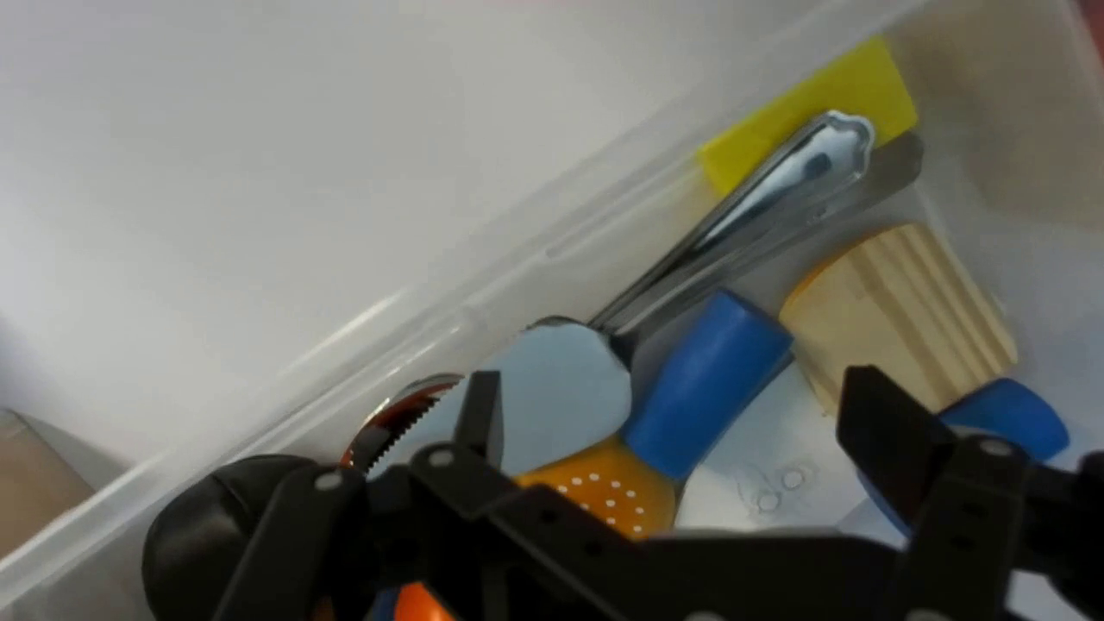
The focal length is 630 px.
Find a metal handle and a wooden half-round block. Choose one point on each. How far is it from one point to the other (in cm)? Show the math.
Metal handle: pixel (780, 185), depth ≈ 20.1 cm
Wooden half-round block: pixel (902, 310), depth ≈ 22.3 cm
Gap across the image ≈ 6.5 cm
Depth gap = 22.3 − 20.1 = 2.2 cm
Total distance = √(gap across the image² + depth gap²) = √(6.5² + 2.2²) = 6.9 cm
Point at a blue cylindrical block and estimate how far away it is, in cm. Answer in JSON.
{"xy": [708, 384], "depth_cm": 21.4}
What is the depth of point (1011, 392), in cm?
22.8
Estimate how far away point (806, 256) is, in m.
0.224
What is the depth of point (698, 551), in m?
0.092
